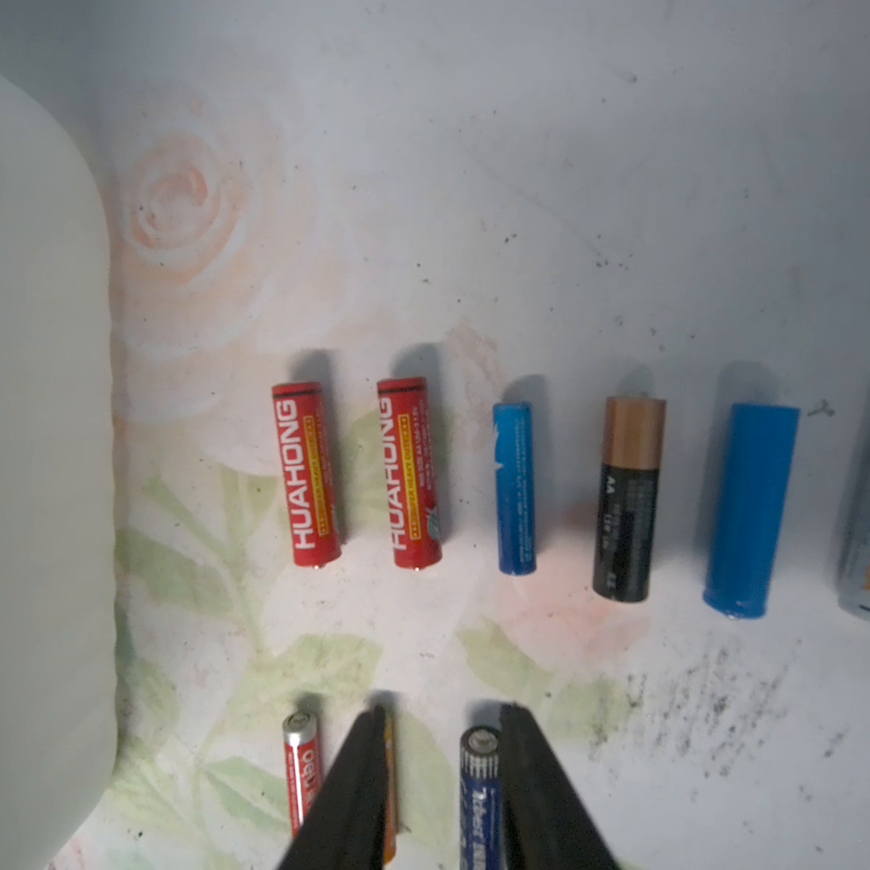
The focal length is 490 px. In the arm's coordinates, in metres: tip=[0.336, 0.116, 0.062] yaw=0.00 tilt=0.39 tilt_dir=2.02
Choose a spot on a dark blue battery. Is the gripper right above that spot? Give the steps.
Dark blue battery: pixel (480, 798)
Where the gripper would land: (458, 611)
Gap right in the picture ≈ 0.007 m
Gap up in the picture ≈ -0.047 m
Picture right, in the arm's axes = (cos(yaw), sin(yaw)) = (cos(0.00), sin(0.00)) = (1.000, 0.000)
Picture up, in the arm's axes = (-sin(yaw), cos(yaw)) = (0.000, 1.000)
Move = gap right × picture right + gap up × picture up = 0.007 × (1.000, 0.000) + (-0.047) × (0.000, 1.000) = (0.007, -0.047) m
New position = tip + move = (0.336, 0.116) + (0.007, -0.047) = (0.343, 0.069) m
Distance to move = √(0.007² + (-0.047)²) = 0.048 m
Lined up (within 0.02 m)? 0.048 ≥ 0.02, so no
